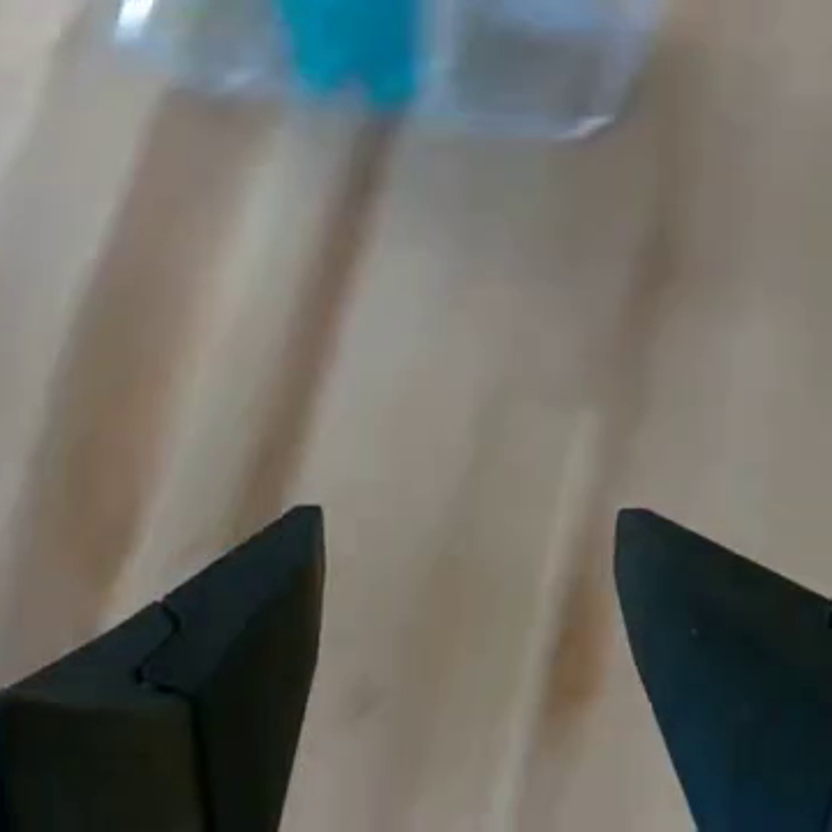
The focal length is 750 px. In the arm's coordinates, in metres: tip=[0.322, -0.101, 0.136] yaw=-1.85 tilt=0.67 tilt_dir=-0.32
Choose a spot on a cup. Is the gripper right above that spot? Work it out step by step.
Cup: at (394, 58)
Where the gripper would land: (420, 613)
Error right in the picture: about -0.009 m
Error up in the picture: about 0.171 m
Picture right, in the arm's axes = (cos(yaw), sin(yaw)) = (cos(-1.85), sin(-1.85)) = (-0.276, -0.961)
Picture up, in the arm's axes = (-sin(yaw), cos(yaw)) = (0.961, -0.276)
Move = error right * picture right + error up * picture up = -0.009 * (-0.276, -0.961) + 0.171 * (0.961, -0.276) = (0.167, -0.039) m
Goal = tip + move = (0.322, -0.101) + (0.167, -0.039) = (0.489, -0.140) m
Length of the move = sqrt(0.167^2 + (-0.039)^2) = 0.171 m
Lined up (within 0.02 m)? 0.171 >= 0.02, so no
